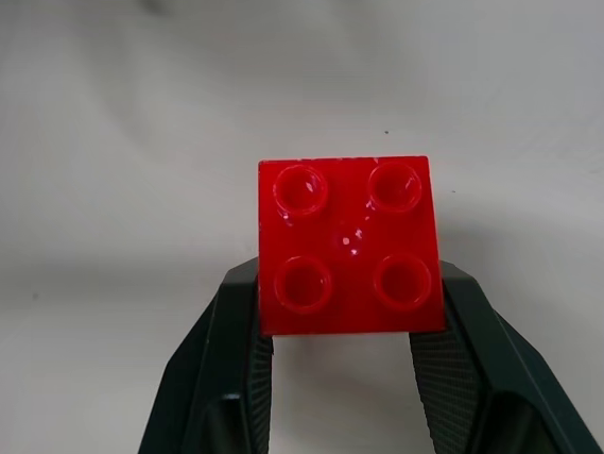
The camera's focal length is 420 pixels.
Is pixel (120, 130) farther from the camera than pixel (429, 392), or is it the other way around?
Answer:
The more distant is pixel (120, 130).
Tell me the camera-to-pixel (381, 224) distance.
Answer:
It's 7 centimeters away.
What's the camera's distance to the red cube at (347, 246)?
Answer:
Around 7 centimeters.
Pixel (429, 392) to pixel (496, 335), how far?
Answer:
That's roughly 2 centimeters.
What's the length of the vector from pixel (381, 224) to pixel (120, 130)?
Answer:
I'd say 9 centimeters.
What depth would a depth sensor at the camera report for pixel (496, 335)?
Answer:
Somewhere near 6 centimeters.
